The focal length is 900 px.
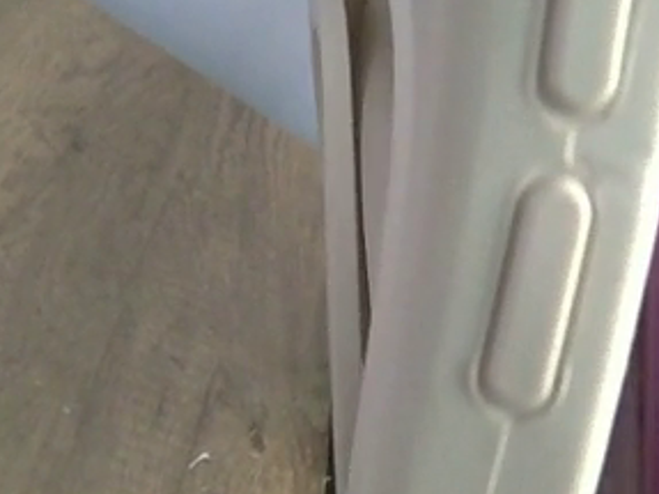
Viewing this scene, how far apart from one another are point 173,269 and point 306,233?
0.14 metres

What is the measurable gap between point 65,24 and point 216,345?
0.888 ft

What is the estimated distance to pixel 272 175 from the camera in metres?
0.66

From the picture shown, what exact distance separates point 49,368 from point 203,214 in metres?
0.18

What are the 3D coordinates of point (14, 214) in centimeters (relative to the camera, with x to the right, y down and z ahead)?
(-16.6, -1.7, 47.6)

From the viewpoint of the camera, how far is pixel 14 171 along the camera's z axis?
1.635 feet

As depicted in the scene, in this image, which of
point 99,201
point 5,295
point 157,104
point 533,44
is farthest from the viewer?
point 157,104

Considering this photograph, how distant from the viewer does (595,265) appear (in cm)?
5.1

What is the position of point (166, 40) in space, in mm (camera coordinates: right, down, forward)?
(-132, -166, 735)

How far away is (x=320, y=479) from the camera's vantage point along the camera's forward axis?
47.9 centimetres

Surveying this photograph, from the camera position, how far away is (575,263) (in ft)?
0.17

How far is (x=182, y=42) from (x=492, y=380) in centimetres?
71.7

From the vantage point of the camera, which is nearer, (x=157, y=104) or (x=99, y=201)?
(x=99, y=201)

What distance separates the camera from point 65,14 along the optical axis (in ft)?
2.08

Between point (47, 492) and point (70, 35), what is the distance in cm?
35.1

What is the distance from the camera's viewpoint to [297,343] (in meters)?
0.55

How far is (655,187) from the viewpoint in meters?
0.05

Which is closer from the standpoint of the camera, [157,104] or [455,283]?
[455,283]

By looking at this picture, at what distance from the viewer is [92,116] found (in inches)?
22.61

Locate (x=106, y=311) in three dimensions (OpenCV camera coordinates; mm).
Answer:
(-116, 34, 468)

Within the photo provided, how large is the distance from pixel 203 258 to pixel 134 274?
0.06 m

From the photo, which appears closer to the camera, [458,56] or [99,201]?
[458,56]

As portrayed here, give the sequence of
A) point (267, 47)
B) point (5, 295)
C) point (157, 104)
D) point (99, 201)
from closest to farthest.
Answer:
point (5, 295)
point (99, 201)
point (157, 104)
point (267, 47)
